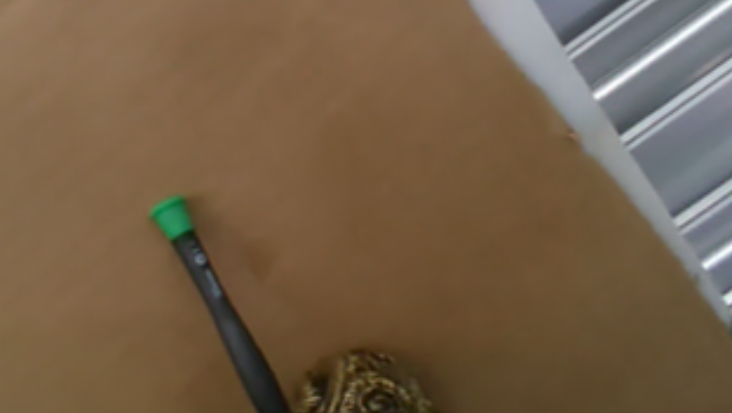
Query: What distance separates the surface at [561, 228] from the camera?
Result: 36.9 cm
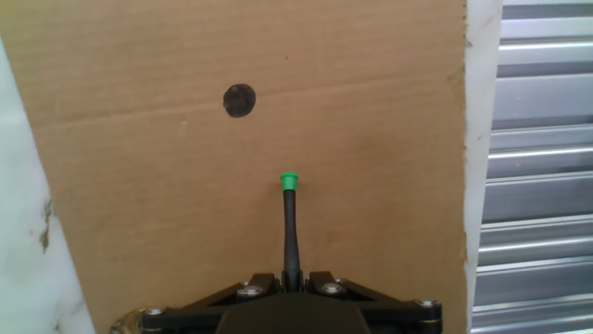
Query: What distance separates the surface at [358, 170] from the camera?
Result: 30.2 cm
